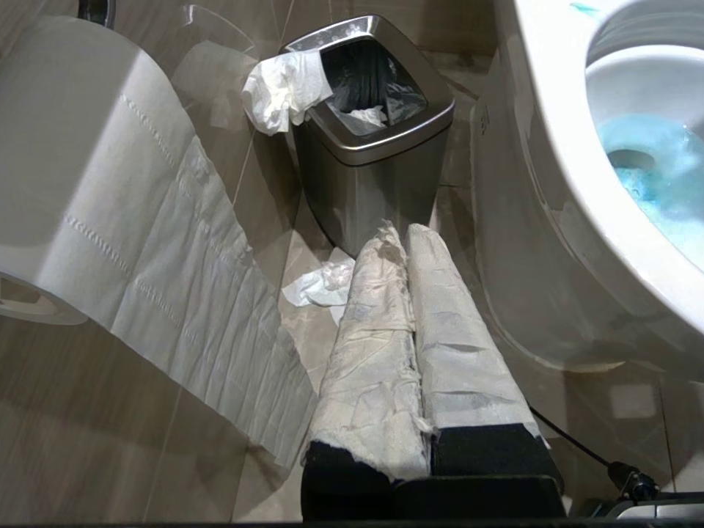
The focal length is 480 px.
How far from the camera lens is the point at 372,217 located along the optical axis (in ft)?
2.278

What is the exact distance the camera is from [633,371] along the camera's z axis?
72.5cm

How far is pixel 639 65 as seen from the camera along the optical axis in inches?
21.64

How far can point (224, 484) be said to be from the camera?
57.6 centimetres

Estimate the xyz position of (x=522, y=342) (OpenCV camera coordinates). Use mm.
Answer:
(266, 122, 742)

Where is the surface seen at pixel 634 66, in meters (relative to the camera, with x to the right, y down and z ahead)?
(0.327, -0.229, 0.549)

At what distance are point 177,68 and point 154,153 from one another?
0.243 m

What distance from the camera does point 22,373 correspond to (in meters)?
0.245

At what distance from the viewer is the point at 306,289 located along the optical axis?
795 mm

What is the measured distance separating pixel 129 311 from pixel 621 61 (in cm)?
59.0

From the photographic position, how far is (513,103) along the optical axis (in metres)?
0.488

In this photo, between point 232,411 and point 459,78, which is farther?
point 459,78

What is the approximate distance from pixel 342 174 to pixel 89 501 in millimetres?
420

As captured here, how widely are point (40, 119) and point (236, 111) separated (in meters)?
0.393

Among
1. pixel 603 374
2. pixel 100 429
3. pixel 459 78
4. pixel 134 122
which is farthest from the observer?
pixel 459 78

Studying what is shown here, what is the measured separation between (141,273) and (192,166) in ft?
0.186

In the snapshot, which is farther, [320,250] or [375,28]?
[320,250]

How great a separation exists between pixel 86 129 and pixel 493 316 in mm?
702

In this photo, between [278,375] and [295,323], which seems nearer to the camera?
[278,375]

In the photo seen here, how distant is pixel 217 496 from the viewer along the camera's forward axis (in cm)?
55.8

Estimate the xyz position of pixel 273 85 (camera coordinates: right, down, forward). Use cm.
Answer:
(-9.2, -20.8, 56.0)

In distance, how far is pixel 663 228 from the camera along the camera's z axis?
0.560 meters

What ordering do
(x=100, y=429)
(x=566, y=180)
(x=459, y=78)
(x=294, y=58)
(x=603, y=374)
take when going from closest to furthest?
(x=100, y=429), (x=566, y=180), (x=294, y=58), (x=603, y=374), (x=459, y=78)
